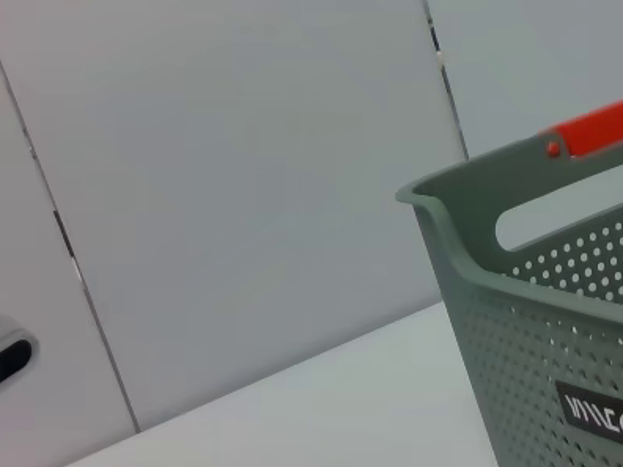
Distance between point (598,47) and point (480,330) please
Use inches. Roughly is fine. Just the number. 14
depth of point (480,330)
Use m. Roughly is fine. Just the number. 0.49
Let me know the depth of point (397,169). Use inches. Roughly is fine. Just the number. 37
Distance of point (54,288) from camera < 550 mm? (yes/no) no
